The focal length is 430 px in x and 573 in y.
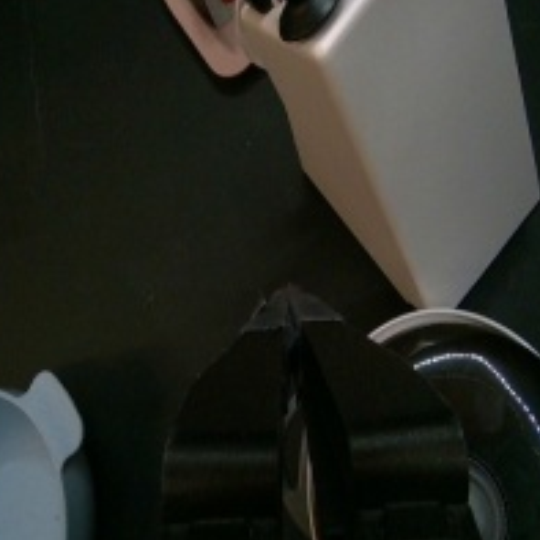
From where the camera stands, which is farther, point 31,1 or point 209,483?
point 31,1

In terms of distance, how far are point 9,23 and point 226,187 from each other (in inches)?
10.15

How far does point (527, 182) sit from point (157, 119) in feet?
0.841

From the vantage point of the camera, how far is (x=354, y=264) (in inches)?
11.02

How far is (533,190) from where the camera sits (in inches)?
9.62

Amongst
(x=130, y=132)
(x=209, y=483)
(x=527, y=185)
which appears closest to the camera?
(x=209, y=483)

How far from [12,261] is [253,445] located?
1.090ft

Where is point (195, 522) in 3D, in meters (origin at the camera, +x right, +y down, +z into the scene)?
(-0.012, 0.031, 0.072)

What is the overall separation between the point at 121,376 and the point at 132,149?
5.16 inches

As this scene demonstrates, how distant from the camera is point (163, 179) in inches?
12.70

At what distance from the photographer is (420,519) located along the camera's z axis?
72 millimetres

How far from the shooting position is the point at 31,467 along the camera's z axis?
297 millimetres

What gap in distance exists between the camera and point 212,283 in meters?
0.298

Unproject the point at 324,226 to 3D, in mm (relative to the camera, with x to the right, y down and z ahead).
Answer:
(37, -22, 289)

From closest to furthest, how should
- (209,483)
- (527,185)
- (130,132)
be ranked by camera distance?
1. (209,483)
2. (527,185)
3. (130,132)

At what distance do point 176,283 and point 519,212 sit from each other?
21.9 cm

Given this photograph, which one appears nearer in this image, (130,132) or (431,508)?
(431,508)

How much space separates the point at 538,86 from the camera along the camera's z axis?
0.272 metres

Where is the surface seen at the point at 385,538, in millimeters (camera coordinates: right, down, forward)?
(19, 33, 70)

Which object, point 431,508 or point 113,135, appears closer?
point 431,508

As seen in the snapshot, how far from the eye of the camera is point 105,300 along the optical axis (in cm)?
31.2

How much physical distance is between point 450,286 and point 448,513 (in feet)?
0.605

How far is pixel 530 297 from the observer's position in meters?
0.251
